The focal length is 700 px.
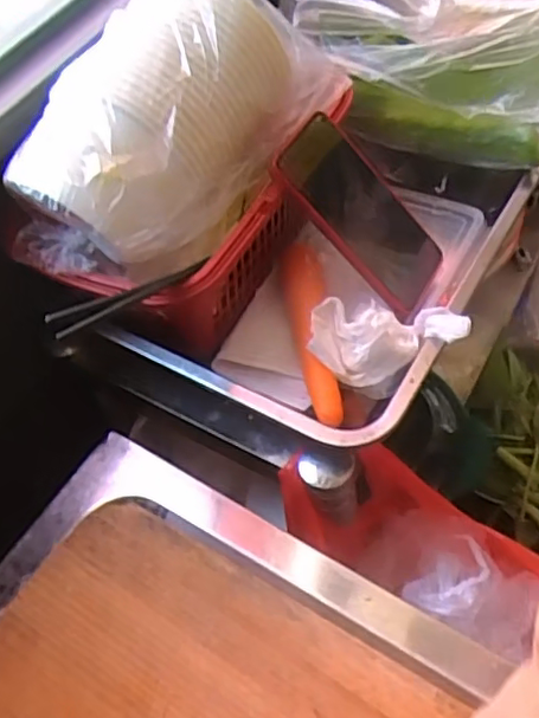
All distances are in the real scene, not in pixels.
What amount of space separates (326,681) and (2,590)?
0.231 metres

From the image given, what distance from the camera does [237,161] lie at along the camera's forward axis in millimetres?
504

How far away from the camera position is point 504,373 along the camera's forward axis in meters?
0.963

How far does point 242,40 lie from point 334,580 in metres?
0.371

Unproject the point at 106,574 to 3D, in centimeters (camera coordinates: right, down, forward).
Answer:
(-10.6, 13.9, 46.7)

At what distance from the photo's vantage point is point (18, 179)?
17.78 inches

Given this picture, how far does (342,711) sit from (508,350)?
0.680 meters

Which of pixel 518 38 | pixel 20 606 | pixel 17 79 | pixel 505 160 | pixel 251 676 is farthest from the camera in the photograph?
pixel 17 79

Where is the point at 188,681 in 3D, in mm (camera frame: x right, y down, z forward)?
(-47, 188, 422)

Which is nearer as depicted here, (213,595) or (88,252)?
(213,595)

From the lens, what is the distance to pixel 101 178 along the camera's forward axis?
430mm

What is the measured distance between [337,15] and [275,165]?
0.516 feet

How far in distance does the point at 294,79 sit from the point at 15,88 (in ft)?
1.081

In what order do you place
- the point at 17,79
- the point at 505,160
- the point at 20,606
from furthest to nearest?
the point at 17,79 → the point at 505,160 → the point at 20,606

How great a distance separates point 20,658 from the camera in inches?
17.51

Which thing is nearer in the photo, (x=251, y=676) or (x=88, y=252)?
(x=251, y=676)

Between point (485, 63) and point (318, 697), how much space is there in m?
0.465

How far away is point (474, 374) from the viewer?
0.896 meters

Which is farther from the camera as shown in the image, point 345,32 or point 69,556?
point 345,32

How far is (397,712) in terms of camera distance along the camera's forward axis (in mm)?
399

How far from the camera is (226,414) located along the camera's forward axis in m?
0.541

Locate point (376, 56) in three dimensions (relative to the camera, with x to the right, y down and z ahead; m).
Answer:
(0.087, -0.249, 0.564)

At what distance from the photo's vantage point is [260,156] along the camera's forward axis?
0.524 meters
